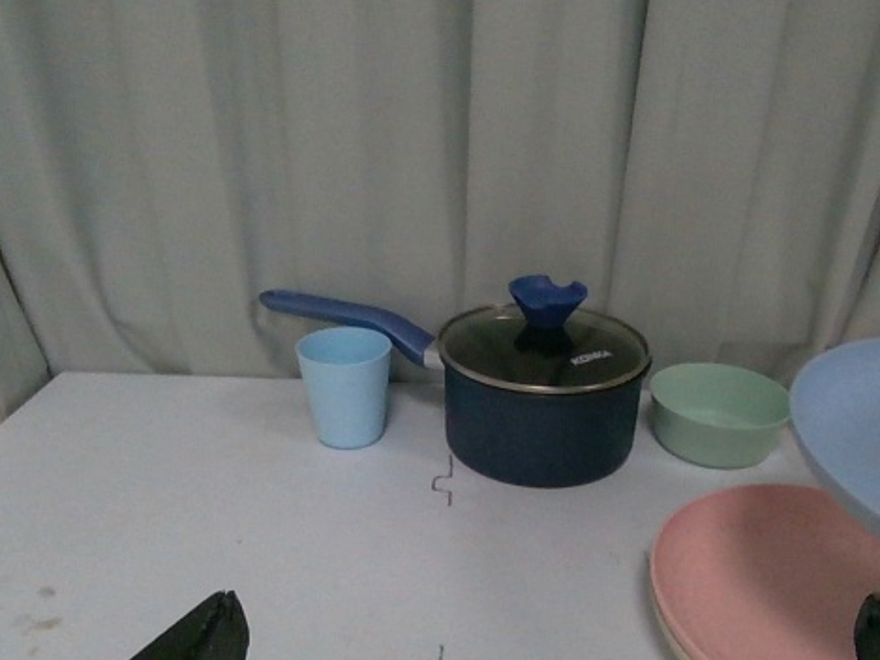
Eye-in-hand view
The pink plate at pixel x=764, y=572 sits 433 millimetres from the gripper's fingertips.
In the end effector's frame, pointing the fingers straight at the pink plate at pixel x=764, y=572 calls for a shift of 186 millimetres right and 248 millimetres down.
